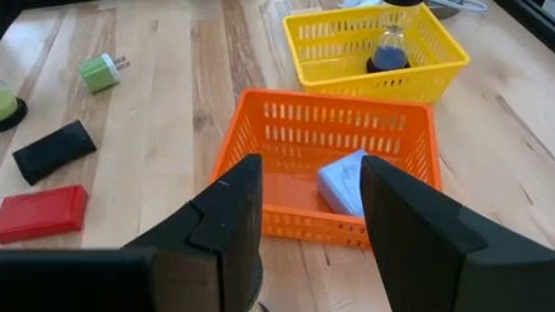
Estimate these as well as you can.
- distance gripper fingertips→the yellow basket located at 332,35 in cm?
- 33.9 centimetres
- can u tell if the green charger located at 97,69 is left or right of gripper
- left
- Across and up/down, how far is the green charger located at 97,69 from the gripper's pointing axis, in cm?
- 19.9 centimetres left, then 5.6 centimetres down
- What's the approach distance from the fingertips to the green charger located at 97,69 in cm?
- 30.9 centimetres
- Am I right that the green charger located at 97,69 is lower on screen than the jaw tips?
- no
